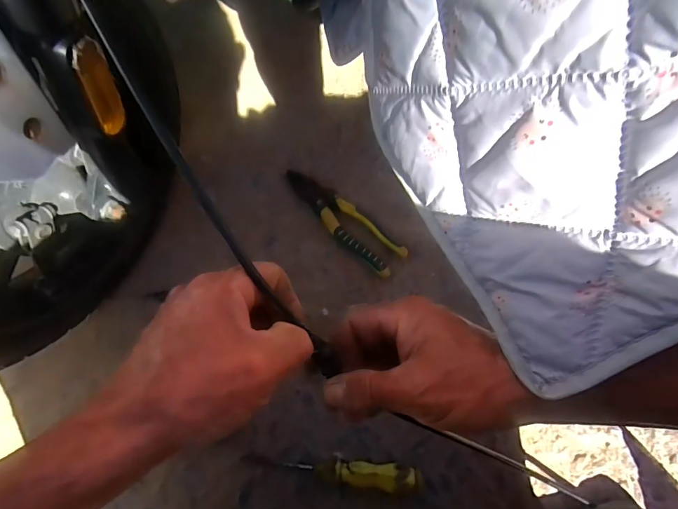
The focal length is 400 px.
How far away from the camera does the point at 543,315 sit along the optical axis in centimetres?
20.5

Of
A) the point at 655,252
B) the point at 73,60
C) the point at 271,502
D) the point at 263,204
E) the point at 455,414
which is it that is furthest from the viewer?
the point at 263,204

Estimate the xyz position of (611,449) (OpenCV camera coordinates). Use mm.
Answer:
(327, 235, 485)

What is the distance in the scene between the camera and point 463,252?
24.1 centimetres

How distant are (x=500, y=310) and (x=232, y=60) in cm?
56.2

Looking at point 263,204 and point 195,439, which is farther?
point 263,204

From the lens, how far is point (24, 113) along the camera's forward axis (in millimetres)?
248

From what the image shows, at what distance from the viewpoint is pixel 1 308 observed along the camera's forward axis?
0.364 metres

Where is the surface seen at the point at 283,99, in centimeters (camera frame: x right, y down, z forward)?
(-8.1, -22.6, 59.0)

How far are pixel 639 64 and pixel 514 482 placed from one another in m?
0.485

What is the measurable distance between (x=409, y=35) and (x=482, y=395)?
188mm

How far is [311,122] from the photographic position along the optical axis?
0.582 metres

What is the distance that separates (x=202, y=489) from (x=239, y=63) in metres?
0.579

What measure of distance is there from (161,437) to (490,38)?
21.7cm

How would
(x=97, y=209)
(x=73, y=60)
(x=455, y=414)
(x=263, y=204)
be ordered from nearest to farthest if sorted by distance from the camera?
(x=455, y=414) < (x=73, y=60) < (x=97, y=209) < (x=263, y=204)

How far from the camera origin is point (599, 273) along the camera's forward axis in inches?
7.60

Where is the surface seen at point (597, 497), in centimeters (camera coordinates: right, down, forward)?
(29.7, 27.9, 46.4)

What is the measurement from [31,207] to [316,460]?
15.17 inches

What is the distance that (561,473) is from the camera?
18.74 inches

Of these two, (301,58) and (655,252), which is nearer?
(655,252)

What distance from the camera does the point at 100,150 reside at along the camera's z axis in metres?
0.321

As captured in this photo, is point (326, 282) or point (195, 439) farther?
point (326, 282)

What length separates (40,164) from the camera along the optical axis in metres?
0.269
